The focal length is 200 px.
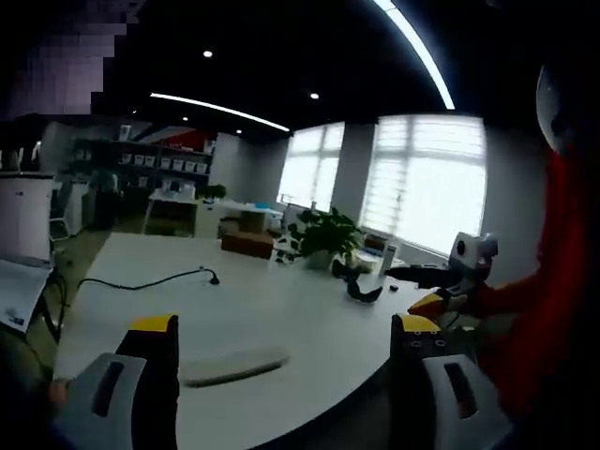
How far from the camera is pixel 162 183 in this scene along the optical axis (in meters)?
4.520

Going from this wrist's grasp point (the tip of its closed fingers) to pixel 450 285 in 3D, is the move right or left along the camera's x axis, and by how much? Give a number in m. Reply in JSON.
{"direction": "right", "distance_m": 0.261}

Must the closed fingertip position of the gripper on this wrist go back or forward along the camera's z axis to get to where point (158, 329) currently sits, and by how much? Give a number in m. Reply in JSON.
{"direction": "back", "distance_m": 0.051}

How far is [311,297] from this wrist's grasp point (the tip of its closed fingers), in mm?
708

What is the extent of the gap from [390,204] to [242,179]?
4.584m

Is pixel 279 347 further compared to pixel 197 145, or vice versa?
pixel 197 145

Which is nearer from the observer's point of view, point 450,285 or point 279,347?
point 450,285

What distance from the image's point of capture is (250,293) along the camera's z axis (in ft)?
2.331

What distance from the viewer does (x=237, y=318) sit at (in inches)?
21.29

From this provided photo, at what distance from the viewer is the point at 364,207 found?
2.849m

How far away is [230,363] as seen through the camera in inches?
14.14

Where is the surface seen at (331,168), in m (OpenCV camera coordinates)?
(0.747, -1.101, 3.584)

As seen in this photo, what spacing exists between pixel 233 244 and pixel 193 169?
16.138 ft

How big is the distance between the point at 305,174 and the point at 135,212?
463.2 cm

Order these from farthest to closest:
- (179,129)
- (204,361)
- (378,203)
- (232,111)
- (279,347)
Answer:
(179,129)
(232,111)
(378,203)
(279,347)
(204,361)

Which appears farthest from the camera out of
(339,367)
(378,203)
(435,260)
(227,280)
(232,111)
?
(232,111)

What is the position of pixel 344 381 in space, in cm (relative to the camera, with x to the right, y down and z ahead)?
(12.6, 36.9, 35.6)

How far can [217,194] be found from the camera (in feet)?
11.550

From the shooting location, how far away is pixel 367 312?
28.24 inches

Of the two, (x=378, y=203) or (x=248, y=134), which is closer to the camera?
(x=378, y=203)

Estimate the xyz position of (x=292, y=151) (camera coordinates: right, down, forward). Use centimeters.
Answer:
(2.9, -184.0, 461.9)

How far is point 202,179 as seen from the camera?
5.212 metres

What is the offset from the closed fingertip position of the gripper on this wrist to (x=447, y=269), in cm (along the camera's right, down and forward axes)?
(26.0, 2.0, 12.4)

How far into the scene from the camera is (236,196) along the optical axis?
5846 mm

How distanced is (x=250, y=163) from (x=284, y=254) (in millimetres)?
5462

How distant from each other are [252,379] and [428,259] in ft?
7.861

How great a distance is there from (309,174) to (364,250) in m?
2.494
